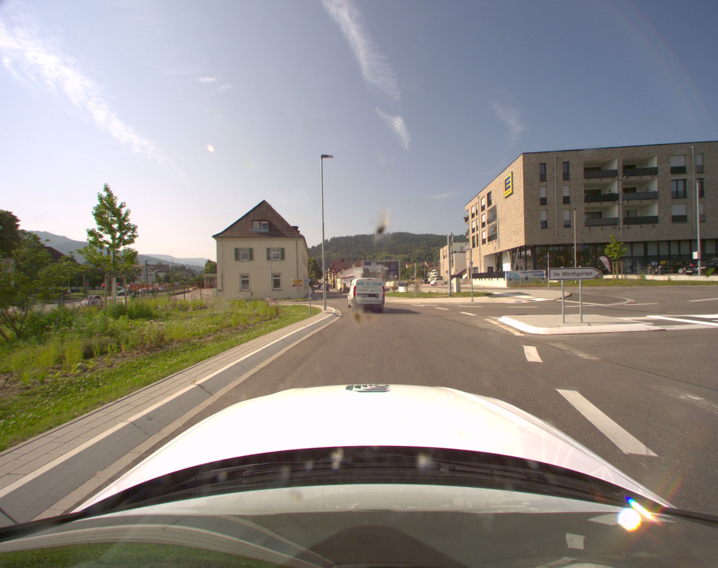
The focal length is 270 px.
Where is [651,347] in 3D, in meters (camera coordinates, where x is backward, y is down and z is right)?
(-6.15, 1.48, 6.59)

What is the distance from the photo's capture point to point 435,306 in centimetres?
1773

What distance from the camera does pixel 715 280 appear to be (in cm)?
2079

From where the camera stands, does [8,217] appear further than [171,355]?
Yes

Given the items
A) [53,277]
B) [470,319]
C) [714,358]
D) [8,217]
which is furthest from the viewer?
[8,217]

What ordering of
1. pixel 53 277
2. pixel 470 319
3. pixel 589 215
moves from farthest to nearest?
pixel 589 215 > pixel 470 319 > pixel 53 277

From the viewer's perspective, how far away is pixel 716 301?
527 inches

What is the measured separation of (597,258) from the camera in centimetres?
3674

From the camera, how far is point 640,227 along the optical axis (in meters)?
34.5

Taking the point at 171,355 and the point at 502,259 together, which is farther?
the point at 502,259

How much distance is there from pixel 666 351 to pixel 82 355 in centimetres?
1179

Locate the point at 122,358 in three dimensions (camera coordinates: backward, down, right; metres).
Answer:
(-5.47, 1.53, -4.92)

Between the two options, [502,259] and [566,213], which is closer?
[566,213]

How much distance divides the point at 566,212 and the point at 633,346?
36927 millimetres

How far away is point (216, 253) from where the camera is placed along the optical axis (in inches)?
1422

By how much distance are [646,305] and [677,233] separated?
1309 inches

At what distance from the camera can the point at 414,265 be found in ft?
82.9

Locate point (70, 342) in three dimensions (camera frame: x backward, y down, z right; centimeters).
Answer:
(-572, 127, -625)

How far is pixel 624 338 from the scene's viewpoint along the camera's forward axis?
713 centimetres

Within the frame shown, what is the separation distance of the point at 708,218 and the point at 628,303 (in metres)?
35.9

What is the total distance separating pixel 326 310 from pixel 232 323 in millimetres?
5537

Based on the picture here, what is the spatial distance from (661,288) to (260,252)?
4055 cm

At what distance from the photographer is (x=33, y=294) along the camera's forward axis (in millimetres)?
7380
